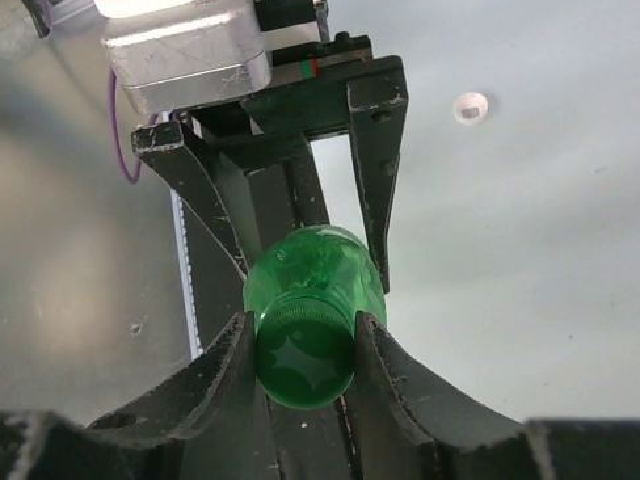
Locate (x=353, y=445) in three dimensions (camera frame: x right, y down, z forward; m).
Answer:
(0.028, 0.170, 0.417)

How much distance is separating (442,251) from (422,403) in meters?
0.38

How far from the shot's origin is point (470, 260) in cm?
44.2

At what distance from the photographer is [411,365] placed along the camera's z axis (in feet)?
0.33

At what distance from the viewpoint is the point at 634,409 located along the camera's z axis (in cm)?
36.7

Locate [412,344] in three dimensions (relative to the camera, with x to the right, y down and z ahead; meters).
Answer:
(0.078, 0.088, 0.432)

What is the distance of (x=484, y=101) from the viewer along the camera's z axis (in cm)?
48.6

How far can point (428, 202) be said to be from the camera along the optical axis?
473 millimetres

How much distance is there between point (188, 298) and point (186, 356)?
58 mm

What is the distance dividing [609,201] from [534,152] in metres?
0.07

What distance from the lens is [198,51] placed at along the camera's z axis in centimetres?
13.7

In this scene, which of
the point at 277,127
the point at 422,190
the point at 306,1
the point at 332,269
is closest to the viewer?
the point at 306,1

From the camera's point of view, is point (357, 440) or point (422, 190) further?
point (422, 190)

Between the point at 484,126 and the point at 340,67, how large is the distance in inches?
12.95

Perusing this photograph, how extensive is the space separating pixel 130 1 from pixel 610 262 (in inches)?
15.71

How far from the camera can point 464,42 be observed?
52.0 cm

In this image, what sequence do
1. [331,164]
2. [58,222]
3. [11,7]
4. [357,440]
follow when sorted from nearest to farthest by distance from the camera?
[357,440] < [331,164] < [58,222] < [11,7]

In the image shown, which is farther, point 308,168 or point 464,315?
point 308,168

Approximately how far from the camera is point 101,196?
59.5cm

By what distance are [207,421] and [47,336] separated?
55.8cm

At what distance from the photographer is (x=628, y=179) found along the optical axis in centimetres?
42.6

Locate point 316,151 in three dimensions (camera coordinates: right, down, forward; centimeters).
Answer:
(-0.3, -9.0, 53.2)

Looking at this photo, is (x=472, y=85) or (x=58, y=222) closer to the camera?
(x=472, y=85)
